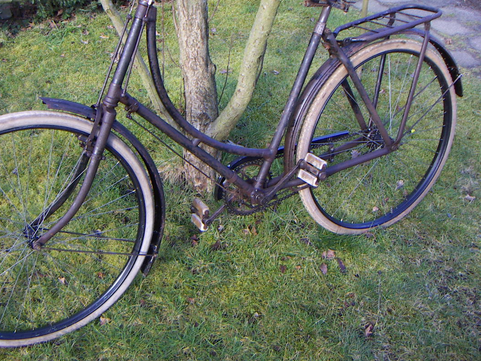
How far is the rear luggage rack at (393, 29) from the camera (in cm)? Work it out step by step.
Edges: (333, 31), (440, 16)
Actual size ~ 34.6 cm
Size in pixels = sqrt((440 - 333)**2 + (31 - 16)**2) = 108 px
Focal length ~ 600 px
Depth = focal length * actual size / size in pixels = 600 * 34.6 / 108 = 192.2 cm
